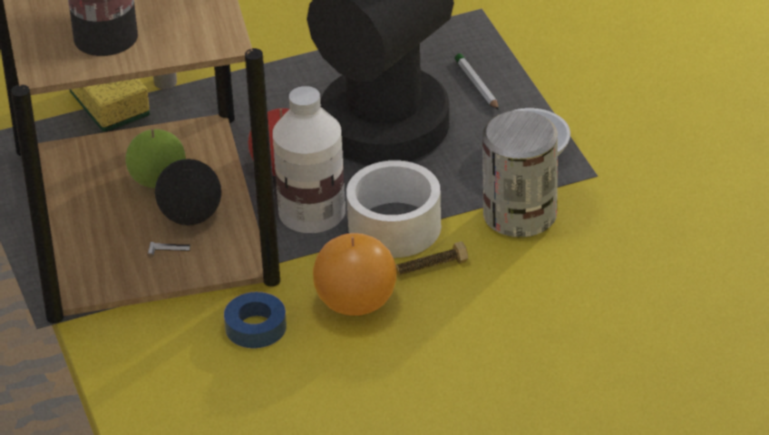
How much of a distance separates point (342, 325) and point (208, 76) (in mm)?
427

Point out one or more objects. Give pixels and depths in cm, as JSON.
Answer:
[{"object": "can", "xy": [520, 173], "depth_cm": 265.4}, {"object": "pencil", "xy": [476, 80], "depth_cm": 289.6}]

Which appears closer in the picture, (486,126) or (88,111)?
(486,126)

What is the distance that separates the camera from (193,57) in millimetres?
2493

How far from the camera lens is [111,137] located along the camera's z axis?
2844 mm

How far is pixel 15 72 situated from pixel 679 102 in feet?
2.280

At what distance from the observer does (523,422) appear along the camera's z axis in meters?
2.518

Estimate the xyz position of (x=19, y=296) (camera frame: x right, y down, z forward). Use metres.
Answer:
(-0.489, 0.106, 3.647)

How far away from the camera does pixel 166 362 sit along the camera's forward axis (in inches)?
102.15

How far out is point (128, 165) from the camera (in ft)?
9.046

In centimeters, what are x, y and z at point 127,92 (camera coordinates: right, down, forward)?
(-27.0, -13.1, 285.3)

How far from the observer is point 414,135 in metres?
2.790

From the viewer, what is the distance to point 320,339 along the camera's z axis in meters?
2.612

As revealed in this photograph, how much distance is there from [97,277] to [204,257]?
0.107 metres

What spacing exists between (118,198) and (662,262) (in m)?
0.555

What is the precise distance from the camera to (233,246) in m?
2.706

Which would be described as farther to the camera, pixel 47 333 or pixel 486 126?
pixel 47 333

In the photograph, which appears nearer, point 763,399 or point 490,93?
point 763,399
